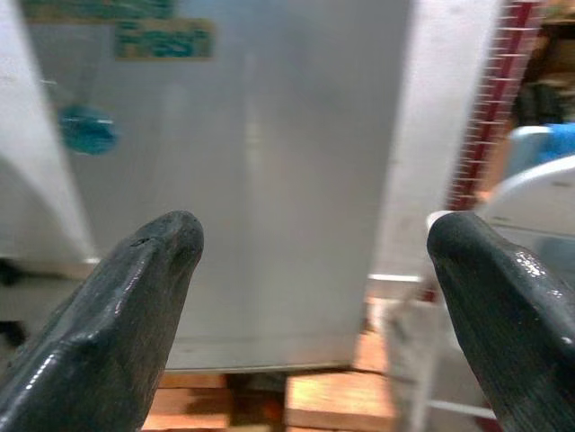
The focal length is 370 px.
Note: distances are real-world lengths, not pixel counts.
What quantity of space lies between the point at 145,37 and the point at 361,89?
0.254 metres

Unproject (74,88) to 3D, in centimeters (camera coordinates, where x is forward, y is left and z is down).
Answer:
(42.2, 24.8, -14.6)

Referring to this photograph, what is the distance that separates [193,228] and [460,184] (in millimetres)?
926

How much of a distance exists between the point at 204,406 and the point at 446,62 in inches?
38.20

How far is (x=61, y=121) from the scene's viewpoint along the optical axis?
0.443 meters

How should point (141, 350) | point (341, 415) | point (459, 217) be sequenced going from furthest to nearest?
point (341, 415), point (459, 217), point (141, 350)

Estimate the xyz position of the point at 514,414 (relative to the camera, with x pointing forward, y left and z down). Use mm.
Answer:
(67, -42, 37)

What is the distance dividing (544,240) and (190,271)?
1.772 feet

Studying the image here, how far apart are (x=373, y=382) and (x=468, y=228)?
0.769m

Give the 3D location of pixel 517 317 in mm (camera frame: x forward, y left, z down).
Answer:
(66, -43, 19)

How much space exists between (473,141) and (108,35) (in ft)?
2.615

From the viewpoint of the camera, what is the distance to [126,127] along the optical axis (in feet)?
1.460

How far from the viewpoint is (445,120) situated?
88.5cm

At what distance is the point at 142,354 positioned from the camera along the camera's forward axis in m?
0.068

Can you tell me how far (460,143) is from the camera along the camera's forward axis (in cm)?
90.8

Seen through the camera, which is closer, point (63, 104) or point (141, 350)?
point (141, 350)

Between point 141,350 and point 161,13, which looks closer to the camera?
point 141,350

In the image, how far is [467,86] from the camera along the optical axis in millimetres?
857

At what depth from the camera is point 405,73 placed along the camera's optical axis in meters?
0.434

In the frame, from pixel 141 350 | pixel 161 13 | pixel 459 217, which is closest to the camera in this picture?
pixel 141 350

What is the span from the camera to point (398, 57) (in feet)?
1.388

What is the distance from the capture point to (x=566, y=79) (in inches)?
33.05

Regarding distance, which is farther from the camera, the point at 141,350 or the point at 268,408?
the point at 268,408
